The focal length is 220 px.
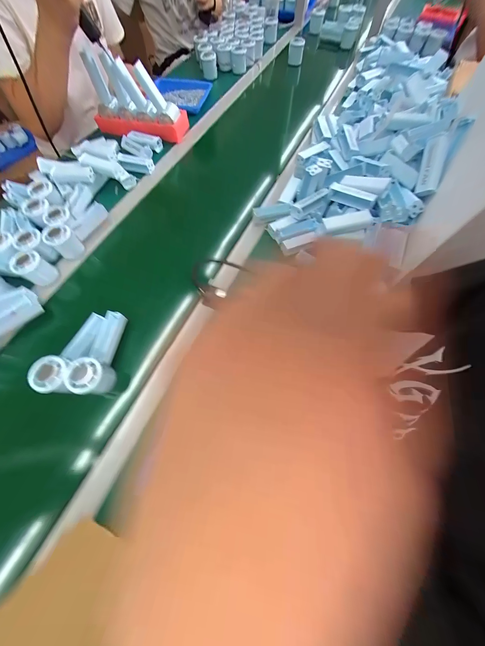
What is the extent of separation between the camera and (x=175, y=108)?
661 mm

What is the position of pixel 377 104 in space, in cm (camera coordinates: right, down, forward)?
(38.2, -61.7, 61.2)

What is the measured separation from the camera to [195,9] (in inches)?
43.59

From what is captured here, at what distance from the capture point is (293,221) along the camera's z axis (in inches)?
20.70

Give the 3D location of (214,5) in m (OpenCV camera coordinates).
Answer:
(-0.149, -1.684, 1.151)

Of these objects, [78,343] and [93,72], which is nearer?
[78,343]

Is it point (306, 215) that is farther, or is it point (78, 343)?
point (306, 215)

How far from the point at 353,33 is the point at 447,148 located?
1.370 metres

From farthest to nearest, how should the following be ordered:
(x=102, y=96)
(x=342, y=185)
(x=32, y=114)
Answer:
(x=102, y=96), (x=32, y=114), (x=342, y=185)

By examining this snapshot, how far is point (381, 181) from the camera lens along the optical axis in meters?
0.464

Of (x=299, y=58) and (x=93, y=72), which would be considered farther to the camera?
(x=299, y=58)

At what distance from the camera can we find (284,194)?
609 millimetres

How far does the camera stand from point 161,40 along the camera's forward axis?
1185mm

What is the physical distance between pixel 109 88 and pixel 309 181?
27.39 inches

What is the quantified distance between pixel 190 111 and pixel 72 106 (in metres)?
0.376

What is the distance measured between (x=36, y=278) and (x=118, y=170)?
35.6 cm

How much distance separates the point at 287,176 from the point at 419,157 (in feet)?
0.950

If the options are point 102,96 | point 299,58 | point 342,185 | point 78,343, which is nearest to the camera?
point 78,343

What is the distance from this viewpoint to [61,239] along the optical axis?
47.0 cm

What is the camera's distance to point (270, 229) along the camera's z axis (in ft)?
1.726

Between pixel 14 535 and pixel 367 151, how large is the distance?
135.2cm

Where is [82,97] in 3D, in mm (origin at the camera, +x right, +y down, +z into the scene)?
(-516, -727, 697)

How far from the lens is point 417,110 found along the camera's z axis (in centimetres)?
52.5
